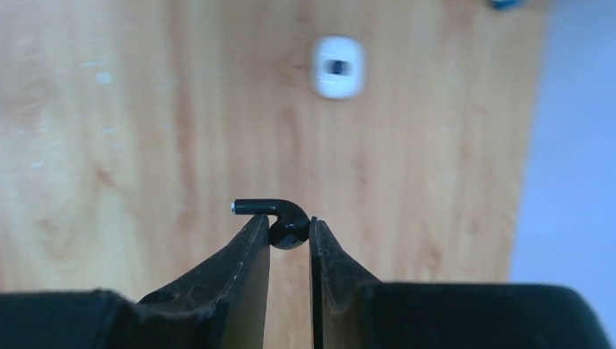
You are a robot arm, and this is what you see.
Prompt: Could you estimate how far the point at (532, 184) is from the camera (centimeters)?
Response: Depth: 50.6 centimeters.

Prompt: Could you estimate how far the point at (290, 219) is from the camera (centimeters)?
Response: Depth: 14.1 centimeters.

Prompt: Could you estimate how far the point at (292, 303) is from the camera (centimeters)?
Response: Depth: 39.4 centimeters.

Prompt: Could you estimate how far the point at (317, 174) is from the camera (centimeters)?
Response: Depth: 37.5 centimeters.

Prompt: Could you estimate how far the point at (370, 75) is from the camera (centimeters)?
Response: Depth: 37.7 centimeters.

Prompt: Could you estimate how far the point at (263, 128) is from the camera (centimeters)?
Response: Depth: 34.1 centimeters.

